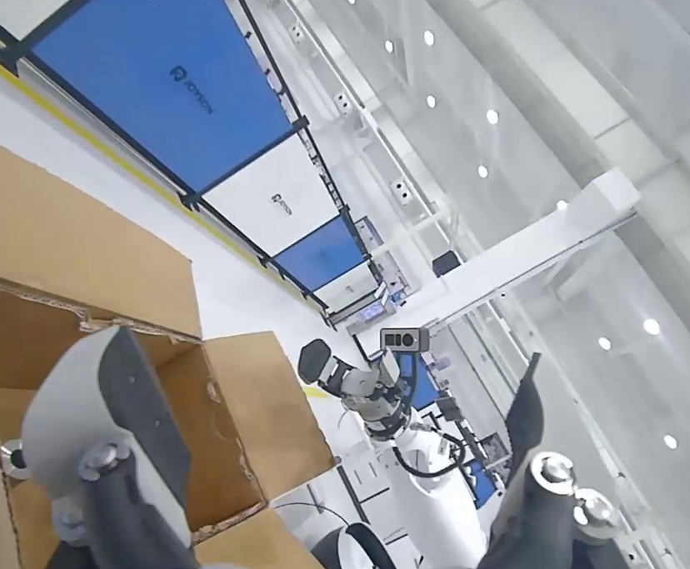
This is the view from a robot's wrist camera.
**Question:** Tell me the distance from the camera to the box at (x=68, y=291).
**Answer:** approx. 0.34 metres

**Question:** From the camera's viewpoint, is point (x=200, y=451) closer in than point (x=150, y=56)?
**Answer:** yes

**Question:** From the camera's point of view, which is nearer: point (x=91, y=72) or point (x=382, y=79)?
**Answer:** point (x=91, y=72)

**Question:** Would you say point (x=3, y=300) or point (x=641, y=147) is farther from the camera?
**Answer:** point (x=641, y=147)

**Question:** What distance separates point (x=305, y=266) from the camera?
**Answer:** approx. 5.09 metres

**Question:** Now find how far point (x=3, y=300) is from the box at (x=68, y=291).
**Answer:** approx. 0.05 metres

